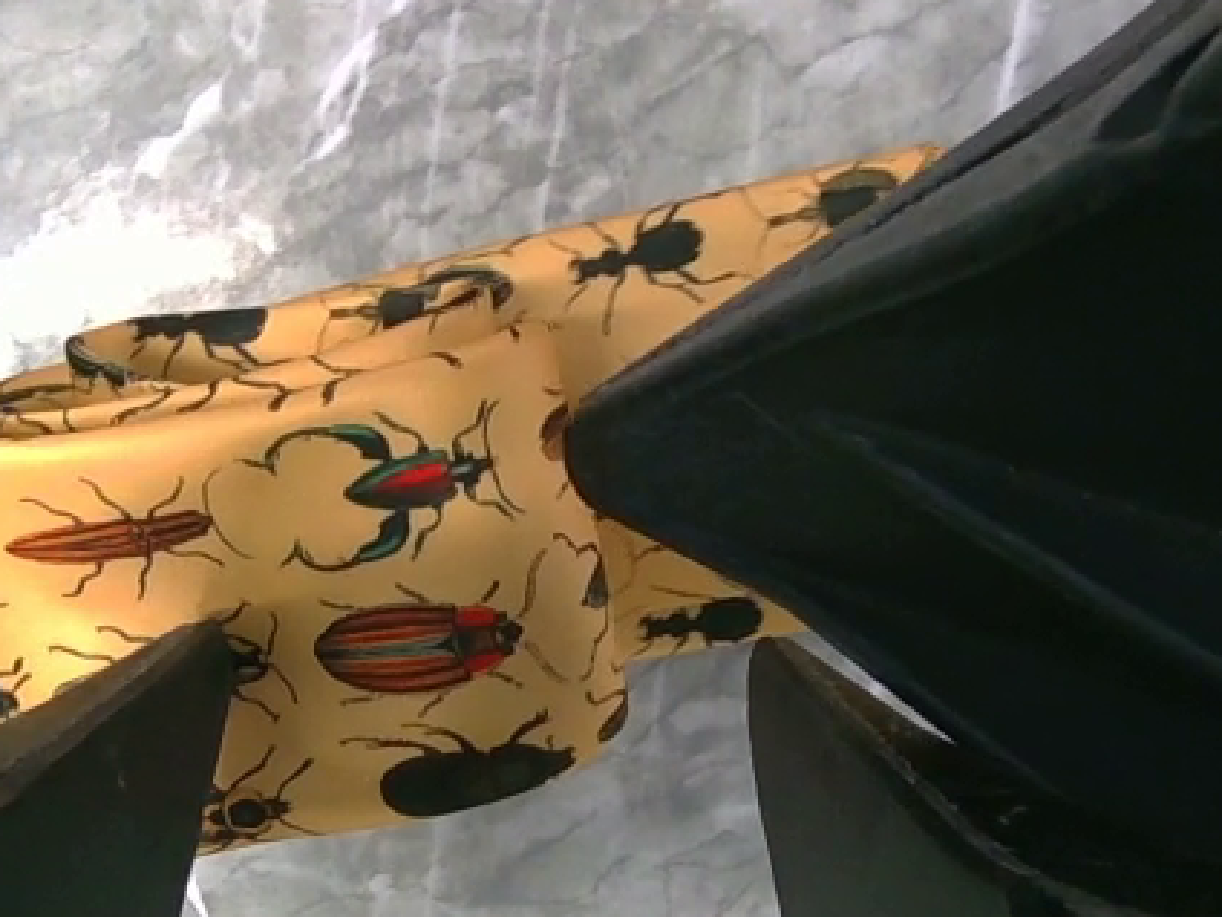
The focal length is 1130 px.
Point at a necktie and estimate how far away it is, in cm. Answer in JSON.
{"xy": [324, 471], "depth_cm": 13.5}
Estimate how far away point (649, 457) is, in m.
0.118
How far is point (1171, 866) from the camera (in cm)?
7.6
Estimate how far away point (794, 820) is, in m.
0.126
